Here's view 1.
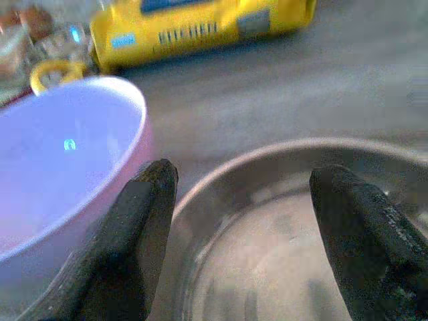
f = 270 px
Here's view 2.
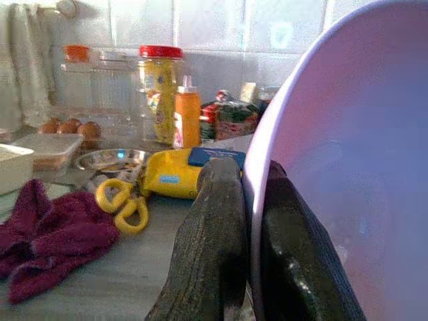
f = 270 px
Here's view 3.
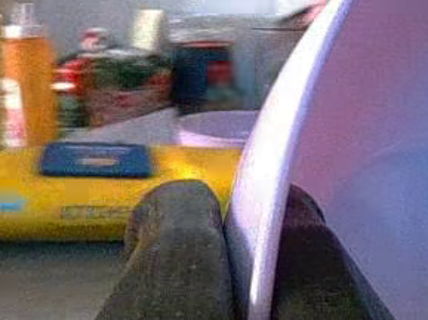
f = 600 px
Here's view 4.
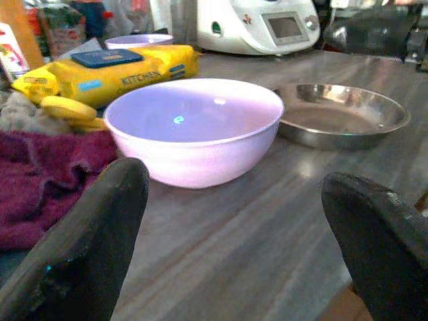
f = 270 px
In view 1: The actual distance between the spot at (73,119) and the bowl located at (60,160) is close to three centimetres.
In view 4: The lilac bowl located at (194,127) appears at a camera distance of twenty-six centimetres.
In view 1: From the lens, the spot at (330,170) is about nine centimetres away.
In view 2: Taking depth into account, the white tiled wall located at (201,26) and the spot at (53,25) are forty-three centimetres apart.
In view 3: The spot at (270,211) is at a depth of seven centimetres.
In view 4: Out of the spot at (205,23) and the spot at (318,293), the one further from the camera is the spot at (205,23).
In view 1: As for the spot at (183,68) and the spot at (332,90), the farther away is the spot at (183,68).
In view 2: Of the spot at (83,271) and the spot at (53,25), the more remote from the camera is the spot at (53,25).
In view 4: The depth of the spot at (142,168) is nine centimetres.
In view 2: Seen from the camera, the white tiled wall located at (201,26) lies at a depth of sixty-eight centimetres.
